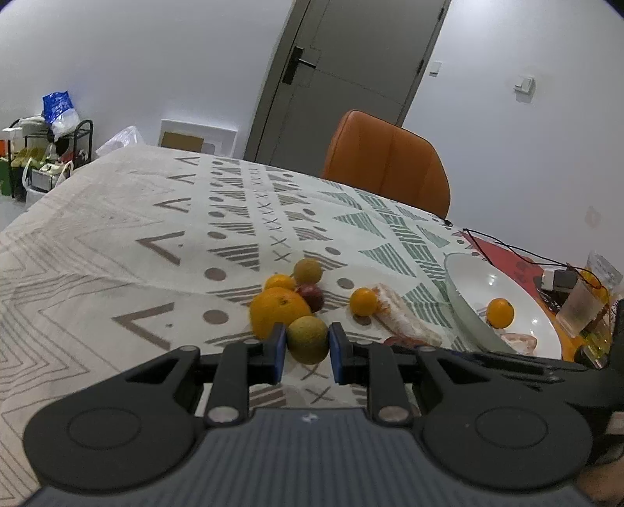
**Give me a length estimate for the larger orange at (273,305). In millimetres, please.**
~37 mm.

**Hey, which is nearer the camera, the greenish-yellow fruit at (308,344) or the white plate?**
The greenish-yellow fruit.

